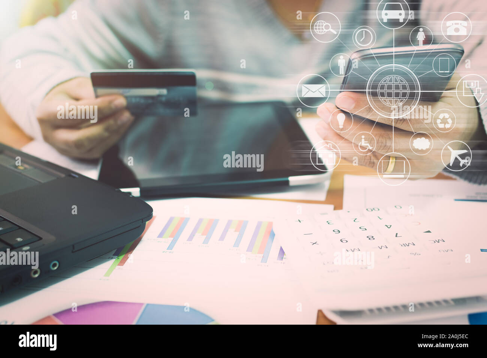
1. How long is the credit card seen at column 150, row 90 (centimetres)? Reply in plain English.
The longest visible dimension of the credit card seen at column 150, row 90 is 9 cm.
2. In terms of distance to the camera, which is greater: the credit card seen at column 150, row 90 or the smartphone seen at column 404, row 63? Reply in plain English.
Looking at the credit card seen at column 150, row 90 and the smartphone seen at column 404, row 63, the one further back is the credit card.
